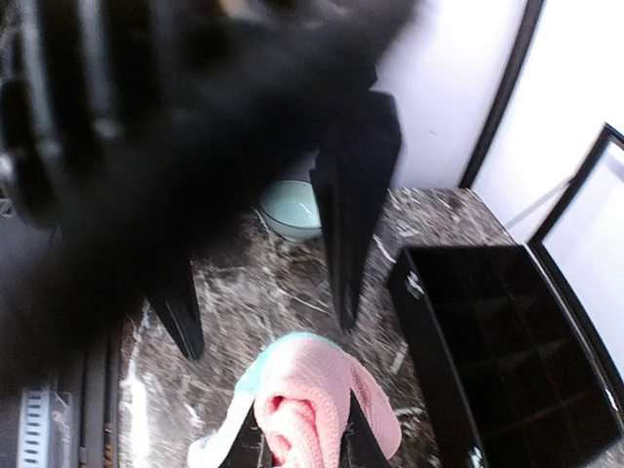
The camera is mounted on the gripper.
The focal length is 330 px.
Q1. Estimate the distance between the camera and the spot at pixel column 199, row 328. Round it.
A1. Depth: 12 cm.

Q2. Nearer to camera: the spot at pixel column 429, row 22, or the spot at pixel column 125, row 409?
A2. It looks like the spot at pixel column 125, row 409 is nearer.

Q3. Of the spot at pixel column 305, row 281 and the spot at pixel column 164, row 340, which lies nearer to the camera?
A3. The closer one is the spot at pixel column 164, row 340.

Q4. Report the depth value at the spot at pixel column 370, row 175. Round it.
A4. The depth is 10 cm.

